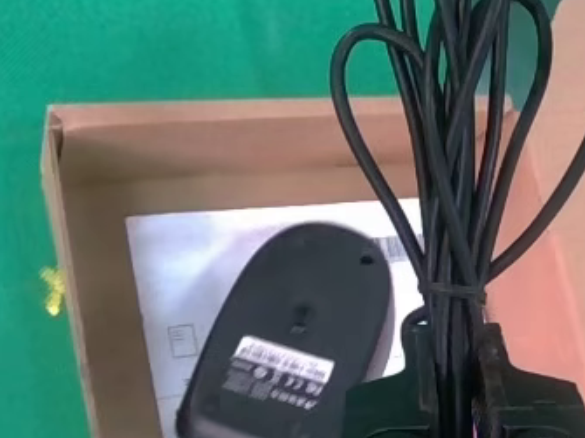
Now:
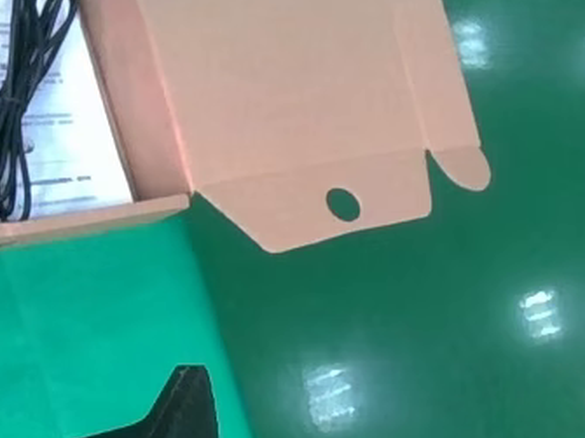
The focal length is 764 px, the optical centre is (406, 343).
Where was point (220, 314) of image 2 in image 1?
out of view
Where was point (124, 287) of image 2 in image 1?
out of view
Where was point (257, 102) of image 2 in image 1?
out of view
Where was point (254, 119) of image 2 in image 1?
out of view
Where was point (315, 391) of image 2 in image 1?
out of view
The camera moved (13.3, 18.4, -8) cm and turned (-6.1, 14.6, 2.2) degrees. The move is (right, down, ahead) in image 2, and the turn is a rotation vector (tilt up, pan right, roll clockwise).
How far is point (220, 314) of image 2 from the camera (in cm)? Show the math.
Same point in image 1: out of view, so can't triangulate
Depth by eye: about 47.6 cm
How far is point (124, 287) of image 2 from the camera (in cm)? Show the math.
Same point in image 1: out of view, so can't triangulate
Depth by eye: about 42.8 cm
